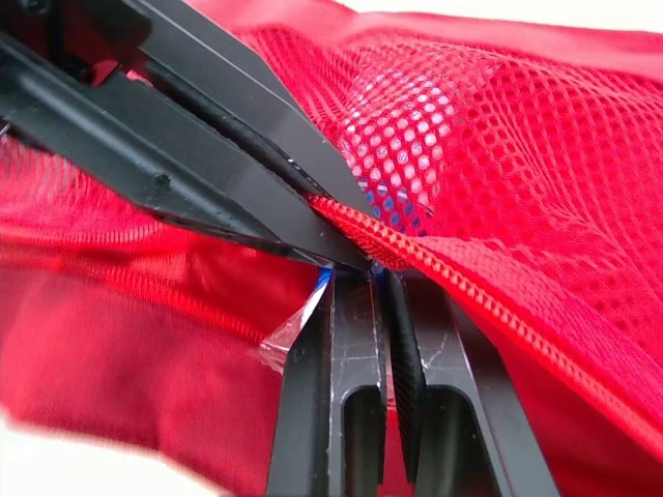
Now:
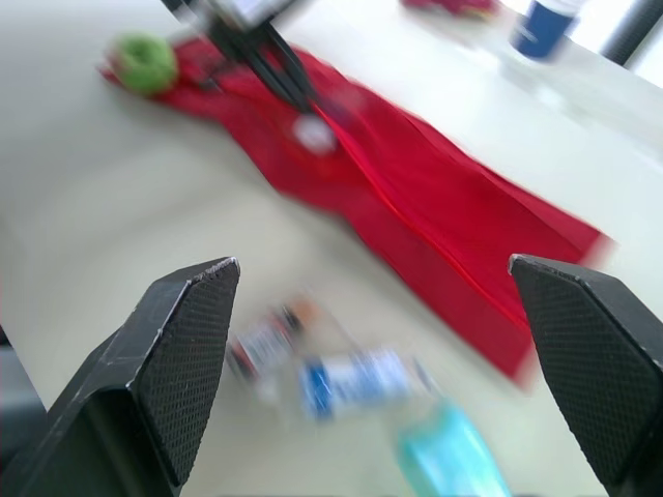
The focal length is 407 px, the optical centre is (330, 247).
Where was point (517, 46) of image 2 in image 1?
out of view
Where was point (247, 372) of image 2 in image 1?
out of view
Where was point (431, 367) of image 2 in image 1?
out of view
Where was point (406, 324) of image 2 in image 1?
out of view
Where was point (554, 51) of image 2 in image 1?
out of view
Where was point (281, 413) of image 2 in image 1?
out of view
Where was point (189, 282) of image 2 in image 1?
on the gripper
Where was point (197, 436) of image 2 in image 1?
on the gripper
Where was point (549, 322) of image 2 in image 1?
on the gripper
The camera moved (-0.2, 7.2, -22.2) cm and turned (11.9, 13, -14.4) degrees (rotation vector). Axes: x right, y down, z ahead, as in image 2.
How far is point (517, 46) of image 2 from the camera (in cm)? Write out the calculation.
In image 1: out of view, so can't triangulate
Depth ≈ 57.2 cm
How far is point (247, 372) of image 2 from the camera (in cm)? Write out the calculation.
In image 1: out of view, so can't triangulate
Depth ≈ 24.8 cm
